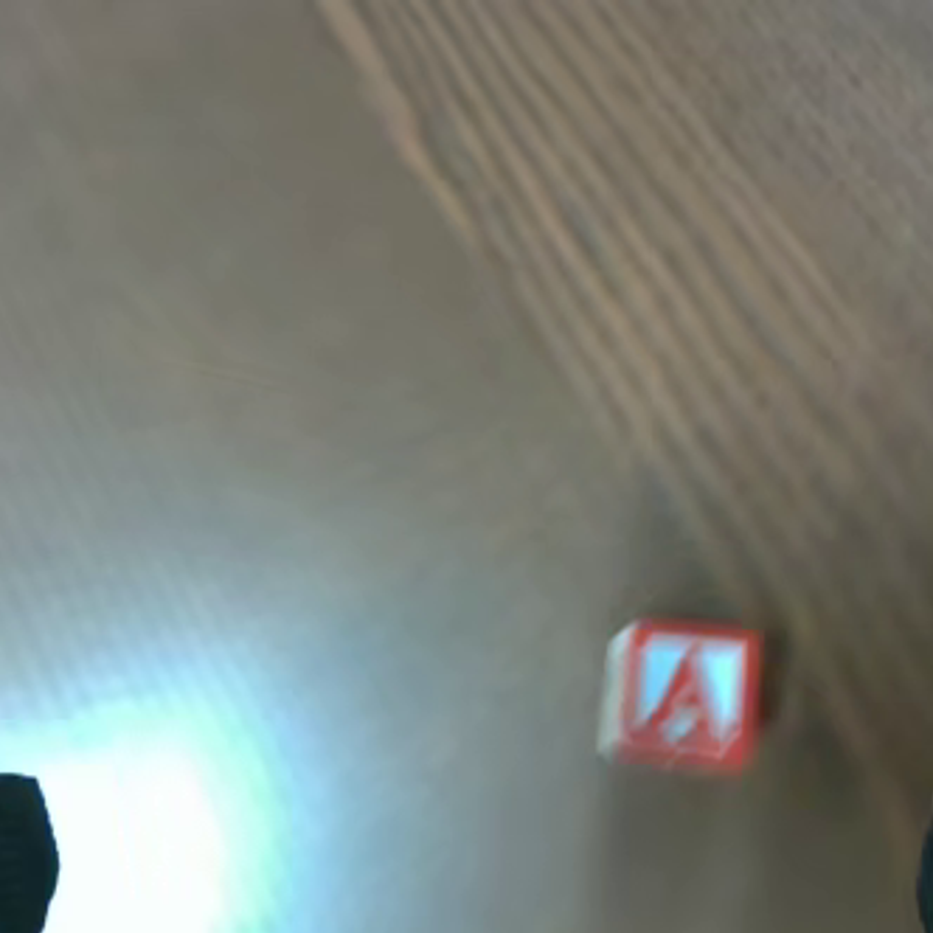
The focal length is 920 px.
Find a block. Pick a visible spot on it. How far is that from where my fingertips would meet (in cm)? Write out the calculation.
Where the fingertips would meet: at (470, 830), depth ≈ 9.5 cm
Block: at (681, 698), depth ≈ 20.9 cm
Forward = object depth − fingertip depth = 20.9 − 9.5 = 11.4 cm
Right of the fingertips ≈ 4.7 cm
Down from the fingertips ≈ 1.0 cm
Straight-line distance = √(forward² + right² + down²) = √(11.4² + 4.7² + 1.0²) = 12.4 cm
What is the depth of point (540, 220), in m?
0.270
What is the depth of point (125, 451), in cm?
25.8
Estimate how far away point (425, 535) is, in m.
0.250
